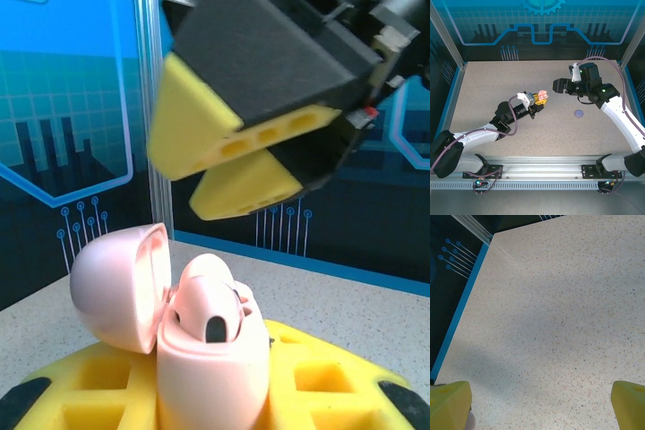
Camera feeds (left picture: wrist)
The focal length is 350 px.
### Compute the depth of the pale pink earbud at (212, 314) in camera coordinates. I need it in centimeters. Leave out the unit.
5.8

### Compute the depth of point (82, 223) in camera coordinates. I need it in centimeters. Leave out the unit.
69.8

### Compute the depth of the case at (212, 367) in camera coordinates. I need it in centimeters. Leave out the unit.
5.3

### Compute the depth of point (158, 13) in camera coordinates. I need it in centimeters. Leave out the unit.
72.6

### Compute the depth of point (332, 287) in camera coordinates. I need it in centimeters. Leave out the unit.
61.7

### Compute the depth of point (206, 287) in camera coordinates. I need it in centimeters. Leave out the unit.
6.1

